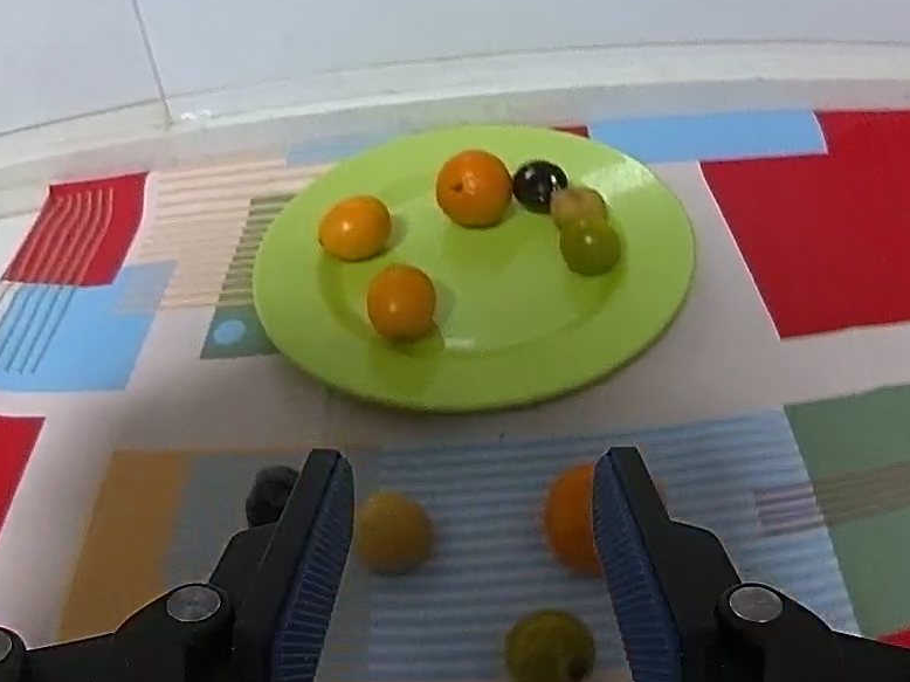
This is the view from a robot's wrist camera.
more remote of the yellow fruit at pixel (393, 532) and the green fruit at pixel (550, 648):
the yellow fruit
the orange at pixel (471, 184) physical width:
3.9cm
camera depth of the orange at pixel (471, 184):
36.8cm
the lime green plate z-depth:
32.5cm
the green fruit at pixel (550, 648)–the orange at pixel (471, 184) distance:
23.7cm
